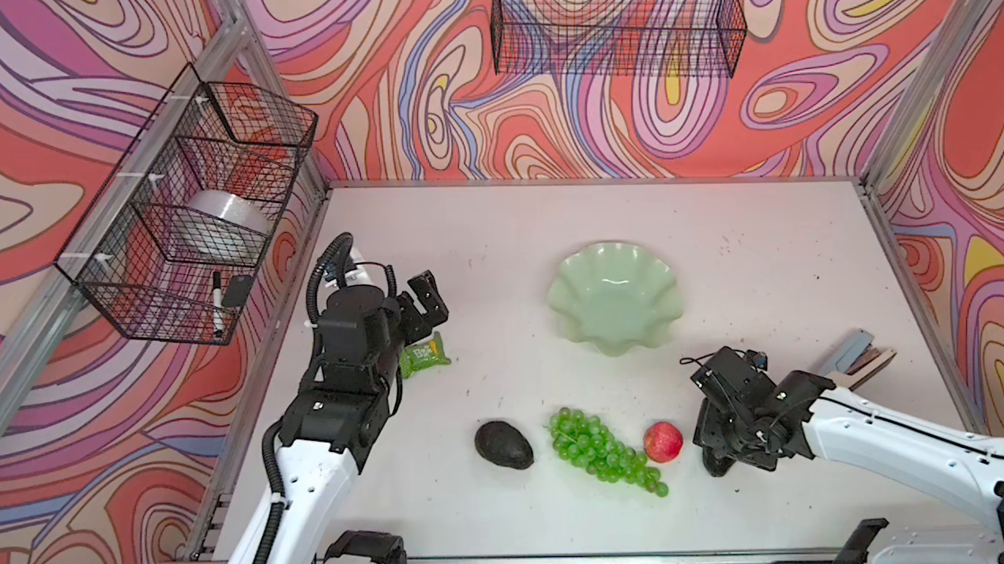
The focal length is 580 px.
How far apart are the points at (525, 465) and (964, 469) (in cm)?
54.7
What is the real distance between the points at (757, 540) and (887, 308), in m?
0.505
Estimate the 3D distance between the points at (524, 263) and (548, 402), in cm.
28.2
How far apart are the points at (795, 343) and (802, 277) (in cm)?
14.4
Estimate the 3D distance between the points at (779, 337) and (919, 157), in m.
0.475
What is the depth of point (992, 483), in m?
0.452
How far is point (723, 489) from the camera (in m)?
0.837
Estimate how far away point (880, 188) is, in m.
1.279
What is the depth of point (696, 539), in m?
0.812
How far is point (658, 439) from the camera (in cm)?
83.6
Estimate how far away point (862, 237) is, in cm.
116.4
